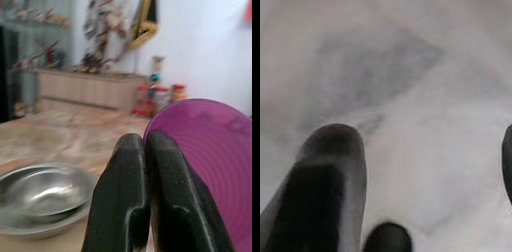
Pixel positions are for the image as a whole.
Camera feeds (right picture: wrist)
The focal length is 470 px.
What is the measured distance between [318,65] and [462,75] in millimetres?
216

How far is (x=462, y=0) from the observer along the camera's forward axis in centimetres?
72.5

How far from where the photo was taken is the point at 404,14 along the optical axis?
72.1 cm

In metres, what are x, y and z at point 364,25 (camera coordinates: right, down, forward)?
(-0.033, -0.154, 0.717)

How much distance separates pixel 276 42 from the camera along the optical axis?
0.712 m

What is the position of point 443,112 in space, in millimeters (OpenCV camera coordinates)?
(85, -20, 697)

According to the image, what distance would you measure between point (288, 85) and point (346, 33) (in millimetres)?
119

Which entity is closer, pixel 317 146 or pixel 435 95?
pixel 317 146

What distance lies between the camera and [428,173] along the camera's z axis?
68.2cm

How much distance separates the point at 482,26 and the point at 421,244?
1.109 ft

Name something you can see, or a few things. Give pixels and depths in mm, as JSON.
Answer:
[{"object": "floor", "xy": [479, 7], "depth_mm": 723}]

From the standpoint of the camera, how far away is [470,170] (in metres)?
0.683

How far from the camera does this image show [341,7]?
722mm

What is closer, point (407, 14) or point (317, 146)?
point (317, 146)

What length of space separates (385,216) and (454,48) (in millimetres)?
270

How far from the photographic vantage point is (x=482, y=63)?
2.326 ft

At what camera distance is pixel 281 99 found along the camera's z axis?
69.9cm
